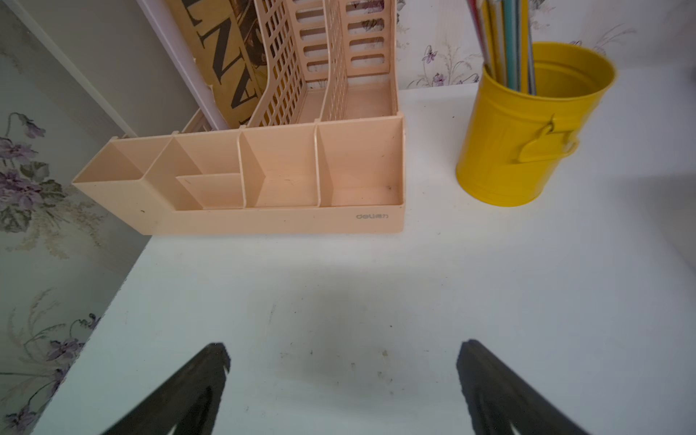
[request] Estimate the real-world distance between pixel [230, 152] and pixel [409, 66].
[reply] About 34.7 cm apart.
[request] What's the depth of pixel [392, 156] in this frame?
[reply] Pixel [392, 156] sits about 25.5 cm away.
[request] how far is pixel [392, 156] from pixel [268, 280] in real life
[reply] I get 17.7 cm.
[request] How far is pixel [409, 66] beyond pixel [321, 390] as seen from the camera?
[reply] Roughly 24.4 cm.
[request] Compute the depth difference, pixel [230, 152] minus pixel [472, 343].
[reply] About 18.1 cm further away.
[request] Camera-to-pixel [268, 280] range?
[reply] I'd say 25.2 cm.
[request] Find the distance between pixel [614, 185] and the camera.
[reply] 25.9 cm, roughly.
[request] how far between pixel [472, 343] and pixel [321, 390]
[reply] Approximately 14.9 cm.
